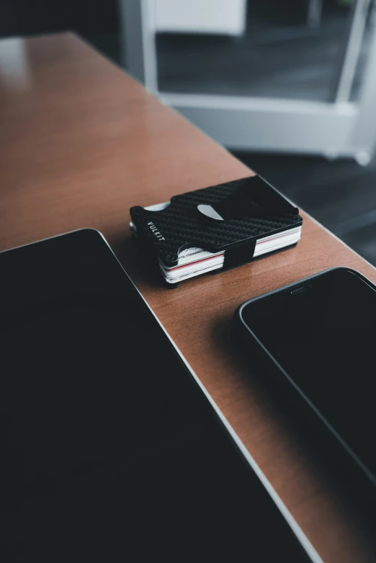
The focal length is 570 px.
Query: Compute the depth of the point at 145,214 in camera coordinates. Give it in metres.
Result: 0.307 m.
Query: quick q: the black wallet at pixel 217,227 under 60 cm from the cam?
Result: Yes.
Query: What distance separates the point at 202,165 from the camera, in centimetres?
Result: 40.0 cm.
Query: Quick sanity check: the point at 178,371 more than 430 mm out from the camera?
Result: No.
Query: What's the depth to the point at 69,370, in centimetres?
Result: 25.6 cm.
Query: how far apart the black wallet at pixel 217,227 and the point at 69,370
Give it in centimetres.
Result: 10.7 cm.
